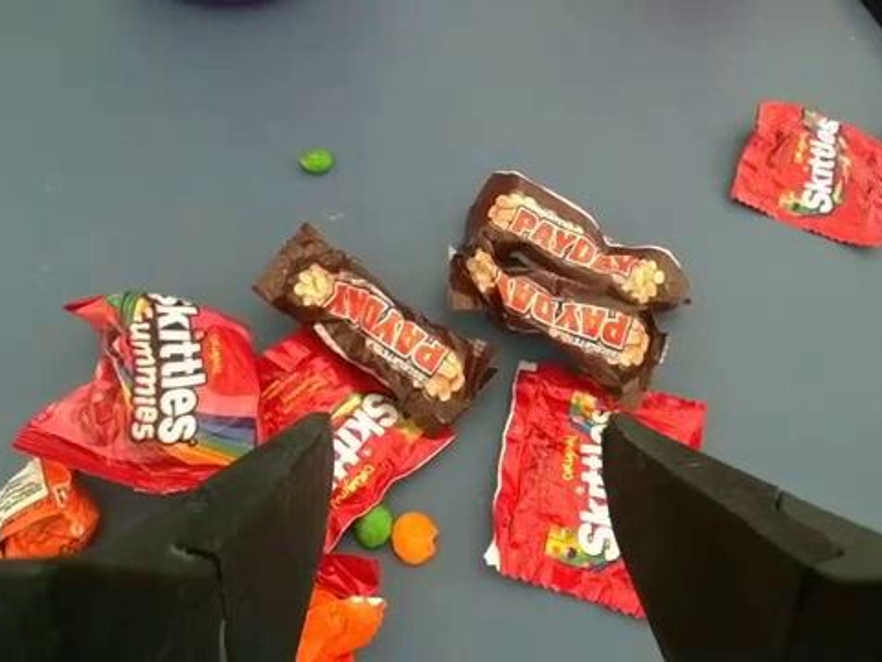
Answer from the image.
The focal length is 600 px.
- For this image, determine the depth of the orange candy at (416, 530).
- Close to 7.9 in.
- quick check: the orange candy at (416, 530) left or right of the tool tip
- Left for the orange candy at (416, 530).
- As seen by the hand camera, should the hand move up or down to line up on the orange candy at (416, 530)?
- Shift down, then it points at the orange candy at (416, 530).
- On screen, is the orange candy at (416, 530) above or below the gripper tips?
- In the shot, the orange candy at (416, 530) is below the gripper tips.
